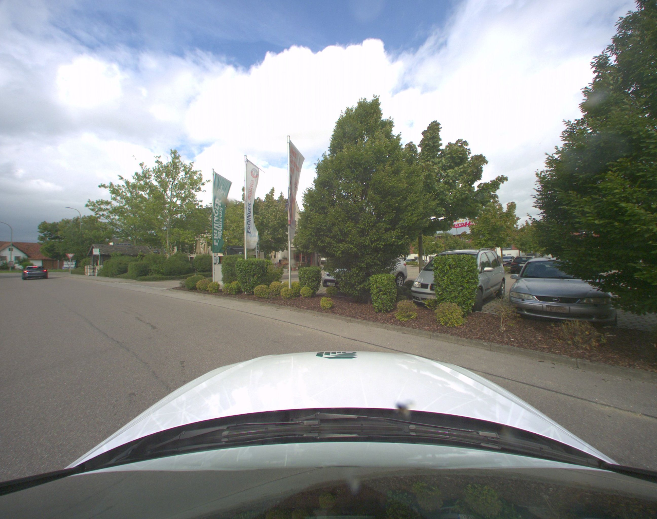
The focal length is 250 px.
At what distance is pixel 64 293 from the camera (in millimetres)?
14099

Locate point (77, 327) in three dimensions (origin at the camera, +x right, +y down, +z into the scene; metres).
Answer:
(-6.46, 1.74, 6.22)

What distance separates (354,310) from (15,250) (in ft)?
341

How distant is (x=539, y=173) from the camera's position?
4087mm

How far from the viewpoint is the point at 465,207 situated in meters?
9.21

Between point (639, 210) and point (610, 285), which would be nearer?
point (639, 210)

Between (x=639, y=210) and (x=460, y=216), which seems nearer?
(x=639, y=210)

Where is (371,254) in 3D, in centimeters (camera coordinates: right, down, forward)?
(101, -10, 650)

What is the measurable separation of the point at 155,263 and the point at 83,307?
13316 mm

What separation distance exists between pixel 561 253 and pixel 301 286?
8228mm

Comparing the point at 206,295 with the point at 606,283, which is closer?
the point at 606,283

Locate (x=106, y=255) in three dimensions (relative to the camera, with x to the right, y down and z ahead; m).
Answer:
(-26.68, -0.28, 28.99)

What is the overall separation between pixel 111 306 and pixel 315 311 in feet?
28.0

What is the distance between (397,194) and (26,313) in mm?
12867

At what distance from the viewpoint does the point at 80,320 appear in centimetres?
706

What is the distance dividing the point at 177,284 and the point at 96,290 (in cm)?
434

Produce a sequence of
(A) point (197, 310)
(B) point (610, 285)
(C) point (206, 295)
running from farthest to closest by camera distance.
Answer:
(C) point (206, 295)
(A) point (197, 310)
(B) point (610, 285)

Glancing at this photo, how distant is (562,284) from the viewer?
5.12 meters

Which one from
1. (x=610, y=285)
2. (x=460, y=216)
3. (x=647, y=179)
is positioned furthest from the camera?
(x=460, y=216)

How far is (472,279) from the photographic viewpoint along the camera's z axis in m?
5.50

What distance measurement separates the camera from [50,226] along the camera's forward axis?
46004mm

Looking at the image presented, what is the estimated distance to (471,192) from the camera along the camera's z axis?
27.6 feet

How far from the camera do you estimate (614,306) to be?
3.68 metres
